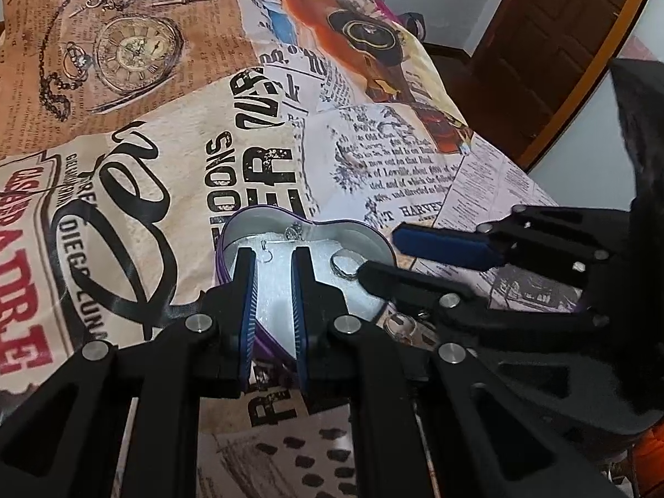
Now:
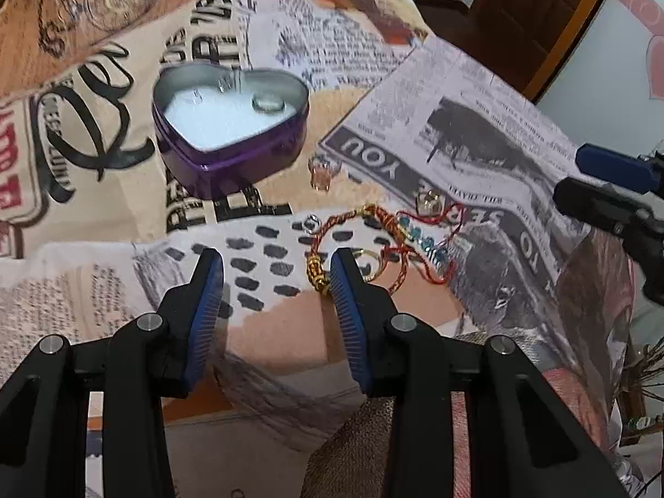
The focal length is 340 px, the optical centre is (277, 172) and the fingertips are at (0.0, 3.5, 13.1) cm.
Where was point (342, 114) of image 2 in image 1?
[412, 258]
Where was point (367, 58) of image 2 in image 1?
[424, 176]
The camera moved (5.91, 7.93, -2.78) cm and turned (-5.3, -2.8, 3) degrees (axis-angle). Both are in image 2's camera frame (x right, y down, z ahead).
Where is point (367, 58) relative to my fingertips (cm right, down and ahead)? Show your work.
Same point in image 1: (424, 176)
Lens distortion: too large to triangulate
Depth ≈ 30.6 cm
Right of the camera ≈ 8.7 cm
Down from the camera ≈ -11.0 cm
From the fingertips = (right, down, depth) - fingertips = (8.7, -11.0, 30.6) - (0.0, 3.5, 13.1) = (8.7, -14.5, 17.5) cm
Is that point where the fingertips would close? no
